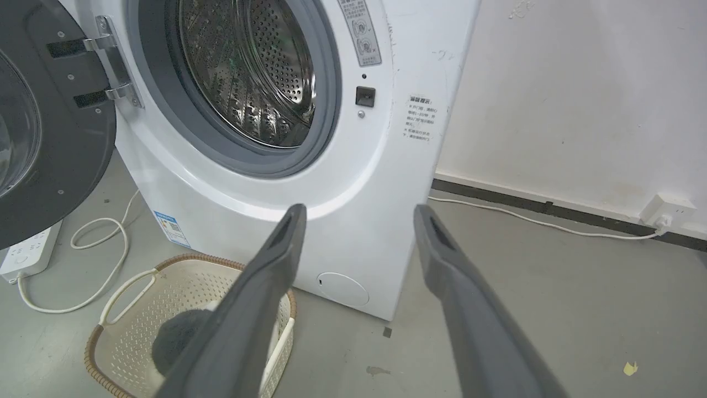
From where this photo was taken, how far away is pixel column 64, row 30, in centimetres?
Roughly 34.4 centimetres
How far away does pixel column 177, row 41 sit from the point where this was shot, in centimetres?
Roughly 44.5 centimetres
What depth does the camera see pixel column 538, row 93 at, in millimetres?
Roughly 683 millimetres
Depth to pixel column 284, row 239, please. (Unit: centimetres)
Roughly 8.9 centimetres
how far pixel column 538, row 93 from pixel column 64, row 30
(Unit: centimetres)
Roughly 93.9 centimetres
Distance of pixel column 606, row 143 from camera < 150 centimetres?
Yep
